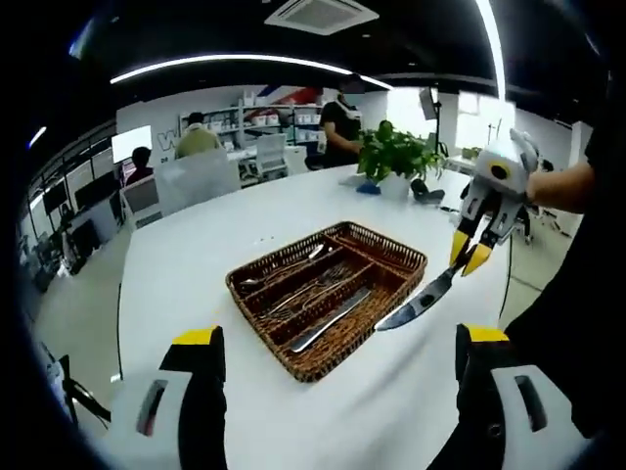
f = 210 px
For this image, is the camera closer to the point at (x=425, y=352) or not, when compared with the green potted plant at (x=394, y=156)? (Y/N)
Y.

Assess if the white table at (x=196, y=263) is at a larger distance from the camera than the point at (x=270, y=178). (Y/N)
N.

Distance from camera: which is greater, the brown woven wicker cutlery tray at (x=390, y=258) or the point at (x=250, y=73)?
point at (x=250, y=73)

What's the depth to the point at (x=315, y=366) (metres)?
0.227

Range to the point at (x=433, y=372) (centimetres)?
23.9

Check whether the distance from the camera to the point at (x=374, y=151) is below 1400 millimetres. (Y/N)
Y.

